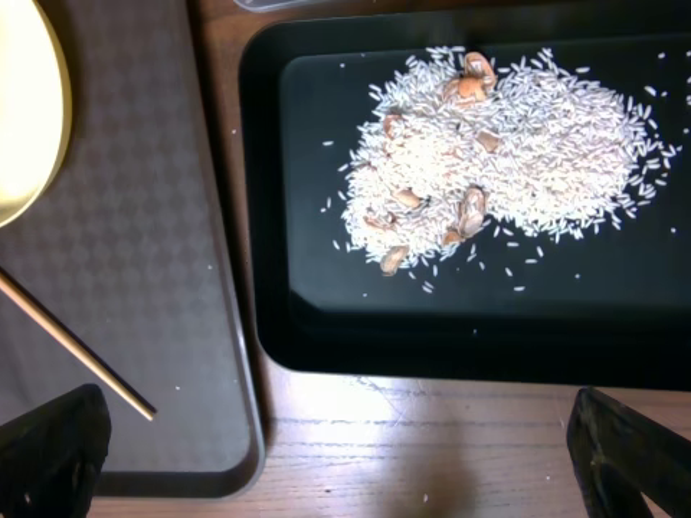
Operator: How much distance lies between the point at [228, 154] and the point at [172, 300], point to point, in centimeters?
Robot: About 10.6 cm, straight-line.
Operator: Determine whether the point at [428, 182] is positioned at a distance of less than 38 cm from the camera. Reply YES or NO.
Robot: YES
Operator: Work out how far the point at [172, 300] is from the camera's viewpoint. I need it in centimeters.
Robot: It's about 31.3 cm away.
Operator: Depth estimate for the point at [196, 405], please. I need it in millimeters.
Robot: 330 mm, roughly.
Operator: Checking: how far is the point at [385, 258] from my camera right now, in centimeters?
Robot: Close to 28.4 cm.
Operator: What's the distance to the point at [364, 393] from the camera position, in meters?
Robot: Roughly 0.312 m from the viewpoint.
